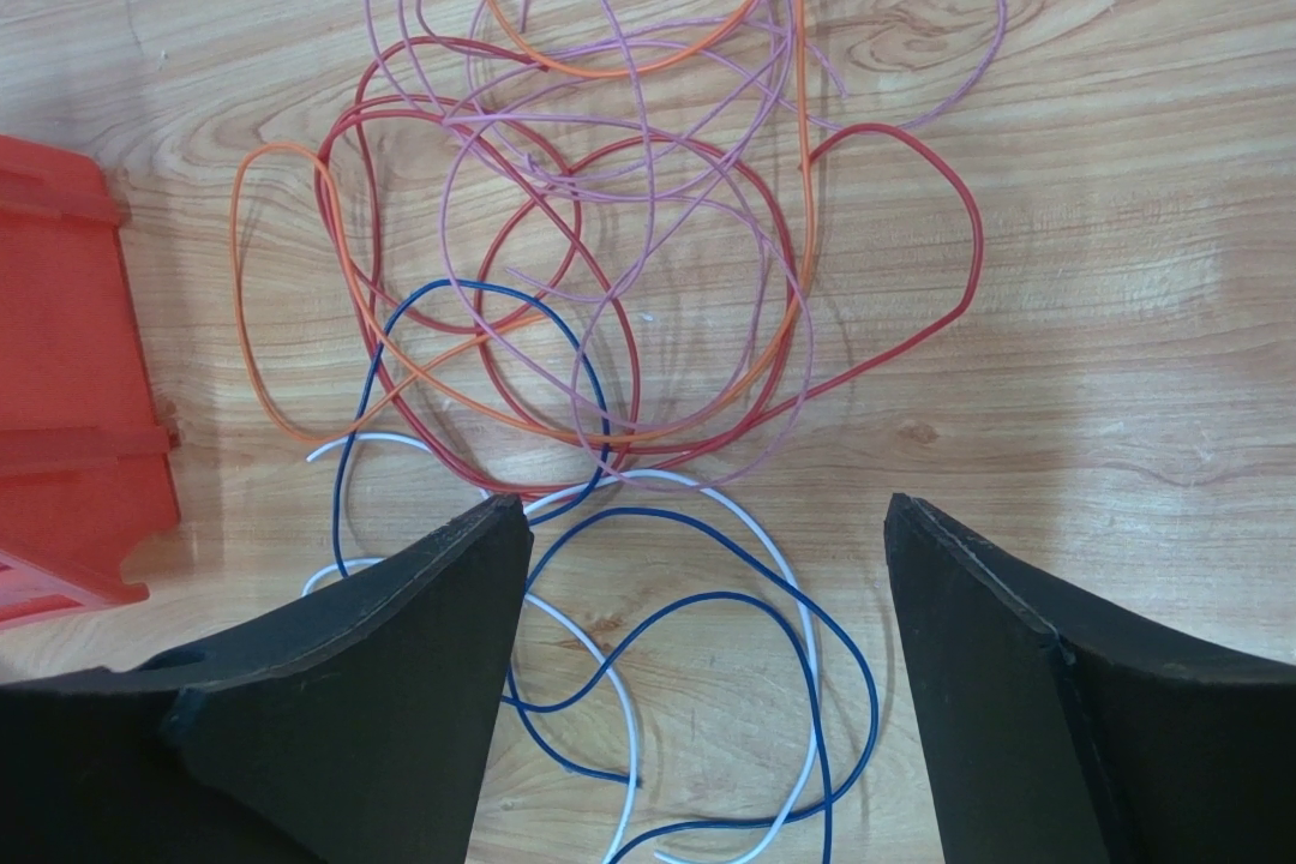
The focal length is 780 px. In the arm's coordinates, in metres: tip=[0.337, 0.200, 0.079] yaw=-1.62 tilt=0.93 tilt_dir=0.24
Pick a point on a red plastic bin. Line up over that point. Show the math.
Red plastic bin: at (63, 496)
Where the gripper would land: (789, 490)
Error right in the picture ≈ -0.235 m
Error up in the picture ≈ -0.004 m
Picture right, in the arm's axes = (cos(yaw), sin(yaw)) = (cos(-1.62), sin(-1.62)) = (-0.049, -0.999)
Picture up, in the arm's axes = (-sin(yaw), cos(yaw)) = (0.999, -0.049)
Move = error right × picture right + error up × picture up = -0.235 × (-0.049, -0.999) + (-0.004) × (0.999, -0.049) = (0.008, 0.235) m
Target = tip + move = (0.337, 0.200) + (0.008, 0.235) = (0.345, 0.435) m
Distance to move = √(0.008² + 0.235²) = 0.235 m
Lined up to begin with (within 0.02 m)? 0.235 ≥ 0.02, so no
